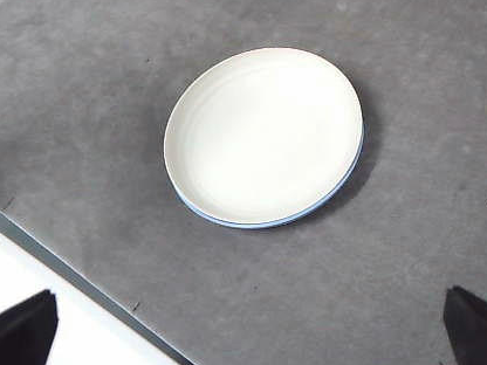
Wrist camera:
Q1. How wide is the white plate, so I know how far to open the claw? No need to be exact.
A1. approx. 20 centimeters

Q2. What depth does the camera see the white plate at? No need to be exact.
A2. approx. 54 centimeters

